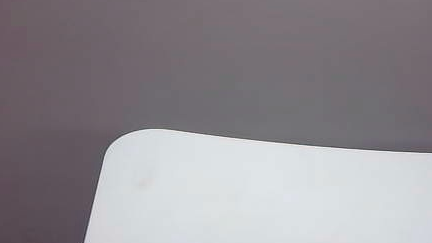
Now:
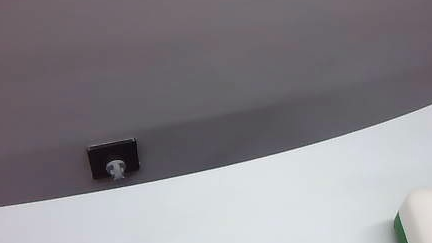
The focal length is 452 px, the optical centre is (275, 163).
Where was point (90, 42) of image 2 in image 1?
[267, 56]
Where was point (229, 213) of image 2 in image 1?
[371, 185]
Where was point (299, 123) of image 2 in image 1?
hidden
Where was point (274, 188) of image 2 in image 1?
[415, 178]
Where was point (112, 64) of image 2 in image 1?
[278, 79]
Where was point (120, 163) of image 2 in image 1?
hidden
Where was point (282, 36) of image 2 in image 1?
out of view
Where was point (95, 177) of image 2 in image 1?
hidden
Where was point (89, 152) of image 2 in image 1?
hidden
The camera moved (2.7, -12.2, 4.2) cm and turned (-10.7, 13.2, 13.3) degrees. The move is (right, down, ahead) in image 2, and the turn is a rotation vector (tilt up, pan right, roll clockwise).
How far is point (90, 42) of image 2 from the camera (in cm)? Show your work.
Same point in image 1: (267, 56)
Lens distortion: small
Corrected for the turn = (267, 56) rotated by (10.7, -13.2, -13.3) degrees = (119, -26)
Shift in y = -26 - 42 = -68 px
Pixels from centre = -26 - 163 = -189 px
Depth = (focal length * move down - pixels from centre * move ahead) / shift = (452 * (-12.2) - (-189) * 4.2) / (-68) = (-5514.4 - (-793.8)) / (-68) = -4720.6 / (-68) = 69.4 cm
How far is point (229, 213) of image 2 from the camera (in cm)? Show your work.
Same point in image 1: (371, 185)
Lens distortion: small
Corrected for the turn = (371, 185) rotated by (10.7, -13.2, -13.3) degrees = (259, 90)
Shift in y = 90 - 213 = -123 px
Pixels from centre = 90 - 163 = -73 px
Depth = (focal length * move down - pixels from centre * move ahead) / shift = (452 * (-12.2) - (-73) * 4.2) / (-123) = (-5514.4 - (-306.6)) / (-123) = -5207.8 / (-123) = 42.3 cm
